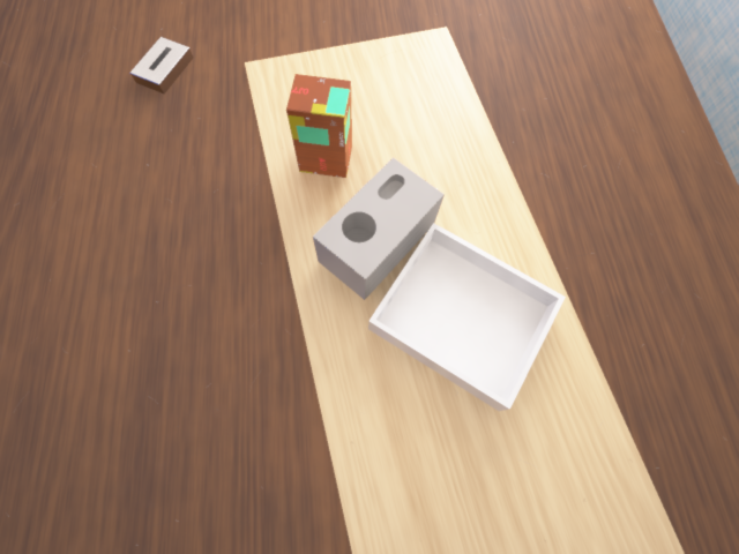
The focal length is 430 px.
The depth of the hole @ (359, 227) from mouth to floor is 3 cm.
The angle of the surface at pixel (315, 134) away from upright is 0 degrees.
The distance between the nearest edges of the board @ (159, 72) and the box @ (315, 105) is 18 cm.
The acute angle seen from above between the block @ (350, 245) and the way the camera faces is 37 degrees.
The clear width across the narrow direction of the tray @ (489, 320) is 10 cm.
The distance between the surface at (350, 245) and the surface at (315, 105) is 12 cm.
